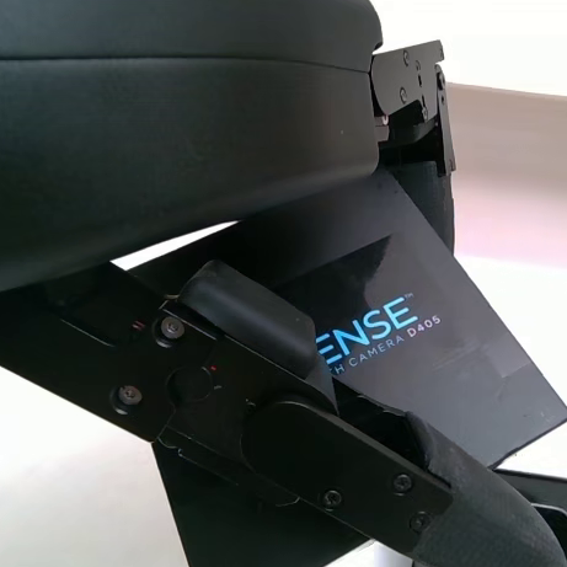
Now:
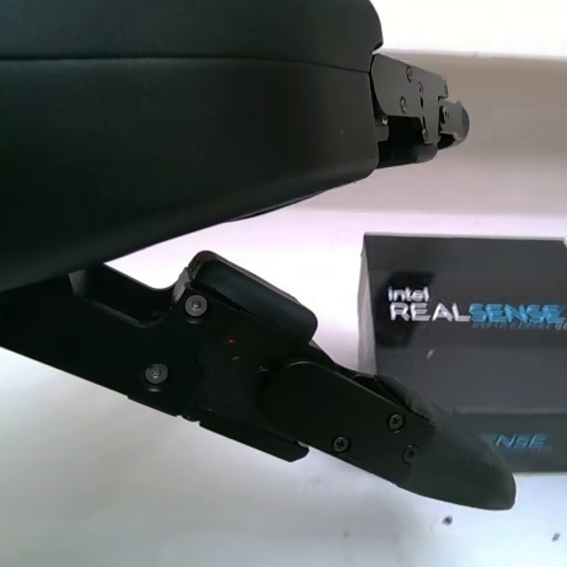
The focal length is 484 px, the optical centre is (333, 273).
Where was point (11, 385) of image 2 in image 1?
[75, 511]
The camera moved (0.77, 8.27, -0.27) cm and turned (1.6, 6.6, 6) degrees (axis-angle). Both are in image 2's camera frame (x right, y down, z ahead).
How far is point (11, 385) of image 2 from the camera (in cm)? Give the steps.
In image 1: (75, 511)
Lens distortion: small
Without the rotation = (75, 511) rotated by (-1.6, -6.6, -6) degrees = (24, 577)
Shift in y = 577 − 385 = 192 px
Pixels from centre = 577 − 273 = 304 px
Depth = (focal length × move down − pixels from centre × move ahead) ÷ shift = (484 × 8.27 − 304 × (-0.27)) ÷ 192 = (4002.68 − (-82.08)) ÷ 192 = 4084.76 ÷ 192 = 21.3 cm
